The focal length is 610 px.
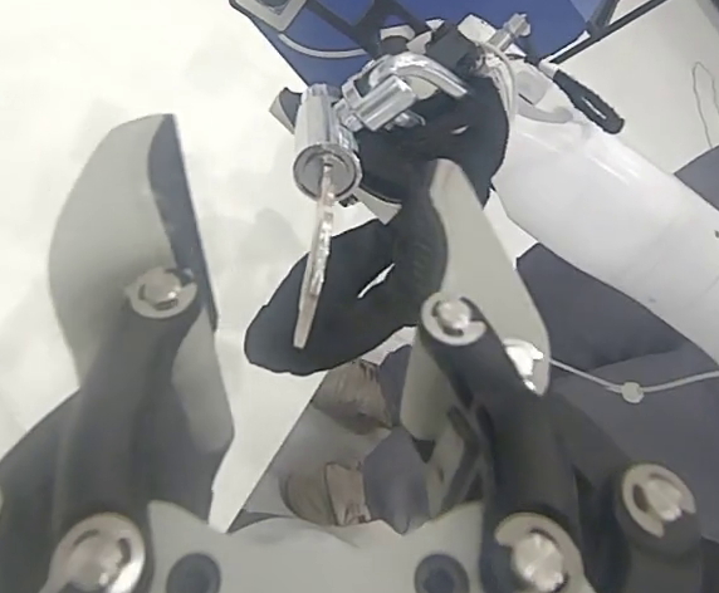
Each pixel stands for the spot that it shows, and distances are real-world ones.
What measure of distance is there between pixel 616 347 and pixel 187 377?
0.711m

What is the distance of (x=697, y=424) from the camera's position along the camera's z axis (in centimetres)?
59.5

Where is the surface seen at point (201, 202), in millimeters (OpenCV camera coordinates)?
(-123, -72, 463)

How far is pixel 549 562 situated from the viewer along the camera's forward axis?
6.9 centimetres

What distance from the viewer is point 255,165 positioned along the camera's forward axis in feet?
1.657

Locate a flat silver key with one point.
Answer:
[314, 269]

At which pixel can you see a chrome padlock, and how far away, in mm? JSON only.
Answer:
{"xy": [321, 131], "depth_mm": 160}

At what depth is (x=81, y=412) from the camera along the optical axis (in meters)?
0.080

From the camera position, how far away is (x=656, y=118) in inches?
115.94

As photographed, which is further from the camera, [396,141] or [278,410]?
[278,410]

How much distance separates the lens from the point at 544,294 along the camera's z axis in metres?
0.823

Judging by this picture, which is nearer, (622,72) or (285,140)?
(285,140)

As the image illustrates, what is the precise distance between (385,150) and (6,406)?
0.290 m

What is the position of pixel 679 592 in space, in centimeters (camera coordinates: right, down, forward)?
(3.6, 3.3, 7.6)

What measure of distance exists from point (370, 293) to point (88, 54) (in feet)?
1.074

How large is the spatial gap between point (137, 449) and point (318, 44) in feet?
2.411

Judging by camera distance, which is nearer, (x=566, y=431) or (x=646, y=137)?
(x=566, y=431)

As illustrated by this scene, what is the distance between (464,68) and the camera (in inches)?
8.46

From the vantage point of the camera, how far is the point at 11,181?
1.240 feet
